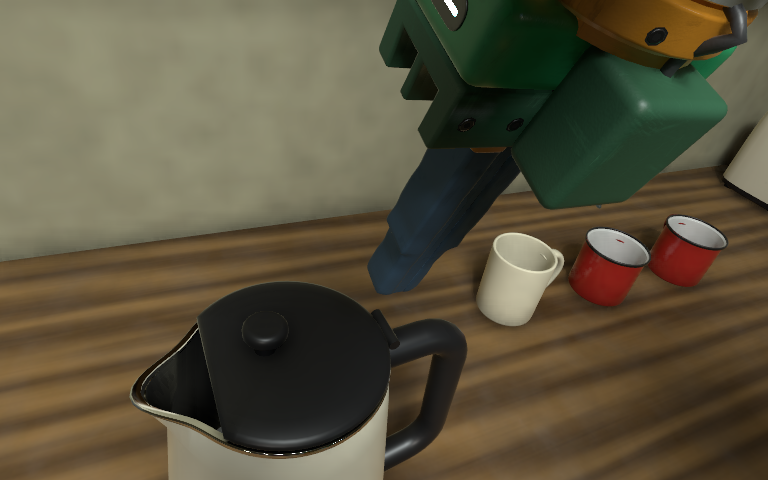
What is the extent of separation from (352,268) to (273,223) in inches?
5.78

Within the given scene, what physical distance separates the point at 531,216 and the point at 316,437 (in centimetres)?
70.6

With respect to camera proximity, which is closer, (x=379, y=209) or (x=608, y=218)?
(x=379, y=209)

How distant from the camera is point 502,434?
1.664ft

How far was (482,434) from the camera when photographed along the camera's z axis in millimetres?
504

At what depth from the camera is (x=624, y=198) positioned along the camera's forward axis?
0.437ft

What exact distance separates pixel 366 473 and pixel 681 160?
111.4cm

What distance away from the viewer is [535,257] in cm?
64.4

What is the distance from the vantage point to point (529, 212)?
0.878m

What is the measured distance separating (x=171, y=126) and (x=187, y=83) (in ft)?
0.185

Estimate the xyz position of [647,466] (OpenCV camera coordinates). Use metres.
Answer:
(0.267, 0.230, 0.502)

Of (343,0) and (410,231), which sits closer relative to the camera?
(410,231)

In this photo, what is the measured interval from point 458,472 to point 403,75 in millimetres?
496

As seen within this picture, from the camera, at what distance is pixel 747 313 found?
73.5cm

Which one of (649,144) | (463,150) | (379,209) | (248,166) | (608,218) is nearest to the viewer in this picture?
(649,144)

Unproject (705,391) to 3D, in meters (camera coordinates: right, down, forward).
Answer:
(0.387, 0.183, 0.597)

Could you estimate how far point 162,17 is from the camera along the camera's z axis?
1.700ft

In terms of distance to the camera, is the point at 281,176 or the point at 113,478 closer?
the point at 113,478

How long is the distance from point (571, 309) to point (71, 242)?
659 mm

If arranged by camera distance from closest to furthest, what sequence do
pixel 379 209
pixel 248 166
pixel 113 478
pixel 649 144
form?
pixel 649 144, pixel 113 478, pixel 248 166, pixel 379 209

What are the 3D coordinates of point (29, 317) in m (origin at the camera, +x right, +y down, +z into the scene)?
(-0.384, 0.084, 0.536)

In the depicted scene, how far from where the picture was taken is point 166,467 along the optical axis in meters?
0.431

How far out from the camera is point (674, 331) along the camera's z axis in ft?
2.222
